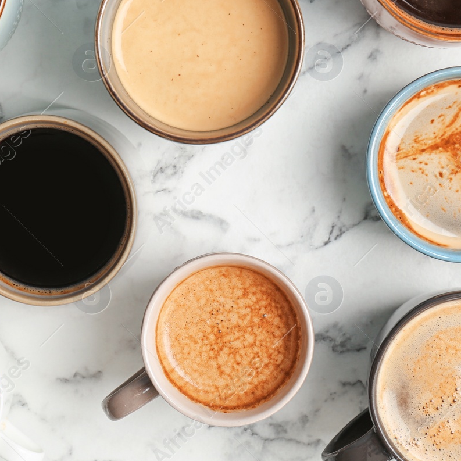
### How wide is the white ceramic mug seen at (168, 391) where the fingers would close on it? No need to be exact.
approximately 0.07 m

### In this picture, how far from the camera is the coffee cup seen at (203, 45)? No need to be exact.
approximately 0.33 m

